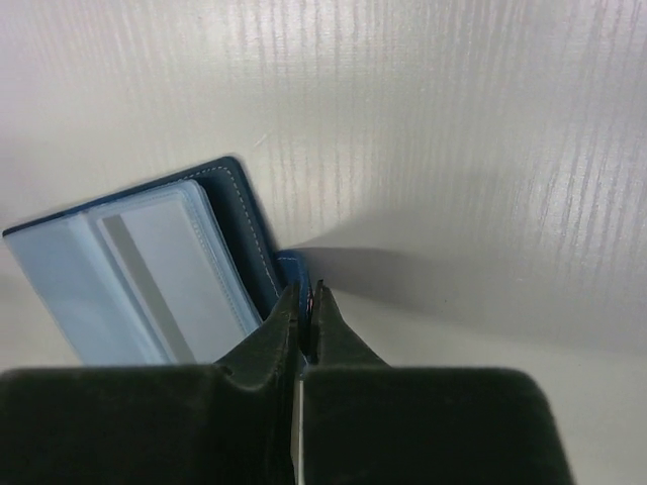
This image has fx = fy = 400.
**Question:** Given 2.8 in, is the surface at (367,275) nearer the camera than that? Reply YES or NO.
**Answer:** NO.

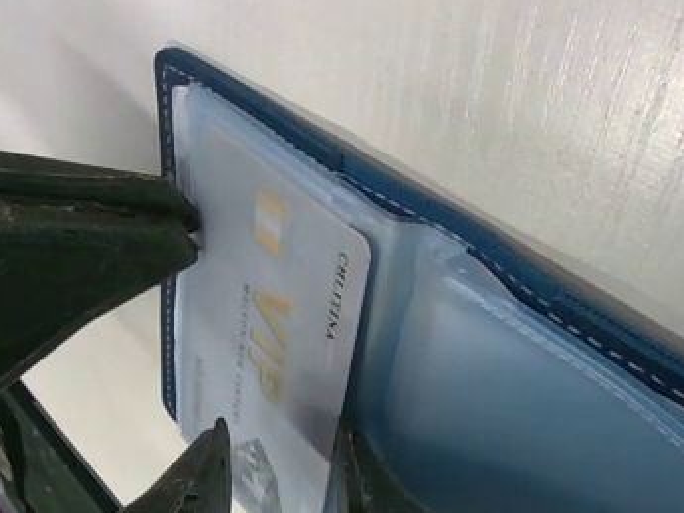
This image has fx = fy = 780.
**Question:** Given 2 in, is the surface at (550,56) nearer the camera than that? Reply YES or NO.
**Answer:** NO.

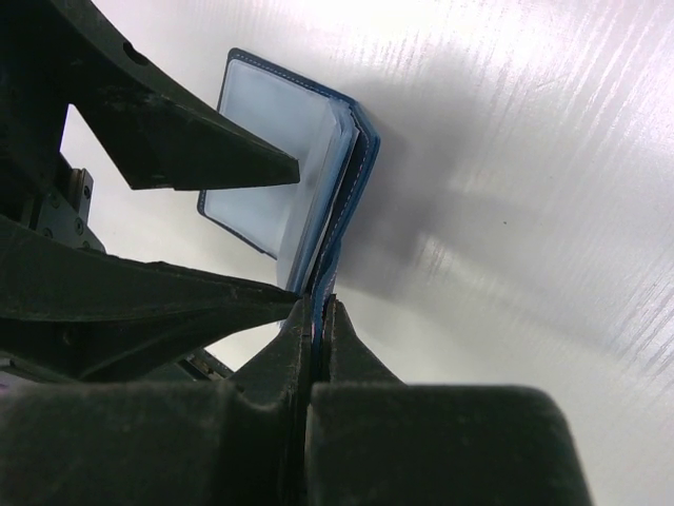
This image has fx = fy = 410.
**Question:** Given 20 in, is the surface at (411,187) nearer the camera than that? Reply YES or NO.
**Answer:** YES.

